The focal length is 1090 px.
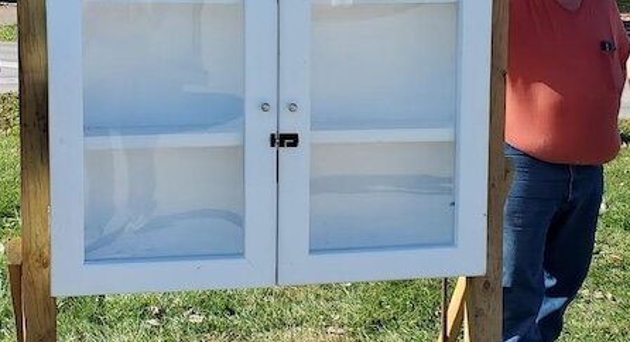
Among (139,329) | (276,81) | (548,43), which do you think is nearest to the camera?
(276,81)

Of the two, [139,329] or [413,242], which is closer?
[413,242]

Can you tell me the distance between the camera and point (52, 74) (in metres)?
2.93

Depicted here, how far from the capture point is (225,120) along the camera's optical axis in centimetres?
320

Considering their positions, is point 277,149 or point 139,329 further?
point 139,329

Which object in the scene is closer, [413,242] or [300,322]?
[413,242]

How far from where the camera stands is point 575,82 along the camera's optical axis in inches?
144

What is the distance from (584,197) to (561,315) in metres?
0.48

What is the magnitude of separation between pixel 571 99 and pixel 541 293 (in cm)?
69

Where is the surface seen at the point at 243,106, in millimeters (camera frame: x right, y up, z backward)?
(-207, 187, -3150)

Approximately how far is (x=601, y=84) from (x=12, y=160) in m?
5.07

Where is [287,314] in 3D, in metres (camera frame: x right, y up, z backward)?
(-0.12, -0.62, -4.77)

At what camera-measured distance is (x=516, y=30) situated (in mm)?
3650

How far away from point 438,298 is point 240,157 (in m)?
2.02

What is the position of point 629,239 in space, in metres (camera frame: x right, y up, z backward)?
(1.73, -0.37, -6.00)

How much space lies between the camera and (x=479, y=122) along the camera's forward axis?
3.29 metres

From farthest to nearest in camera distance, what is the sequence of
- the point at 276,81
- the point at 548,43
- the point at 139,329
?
the point at 139,329 > the point at 548,43 > the point at 276,81

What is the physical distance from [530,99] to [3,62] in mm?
10957

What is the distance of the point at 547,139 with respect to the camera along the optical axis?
3657mm

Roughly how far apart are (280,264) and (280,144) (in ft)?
1.20

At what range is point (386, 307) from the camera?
488 cm

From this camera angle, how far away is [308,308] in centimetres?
484

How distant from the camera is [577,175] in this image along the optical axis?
3.74 m
